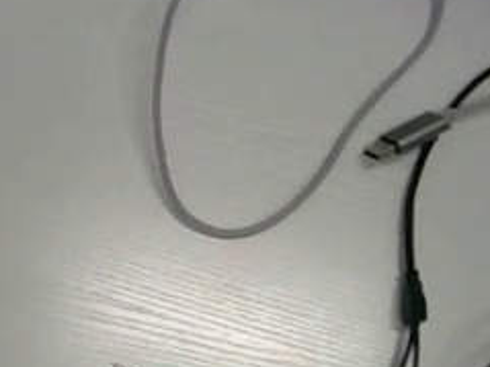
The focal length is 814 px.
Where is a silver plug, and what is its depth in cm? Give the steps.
Location: (421, 130)
Opposite edges: (363, 154), (452, 116)
Size in pixels = √((452 − 363)² + (154 − 116)²) = 97 px
True size ≈ 5.3 cm
Distance = focal length × true size ÷ size in pixels = 814 × 5.3 ÷ 97 = 44.5 cm
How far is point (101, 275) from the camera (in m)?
0.393
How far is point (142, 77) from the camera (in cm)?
42.1
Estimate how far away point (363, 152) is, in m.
0.427
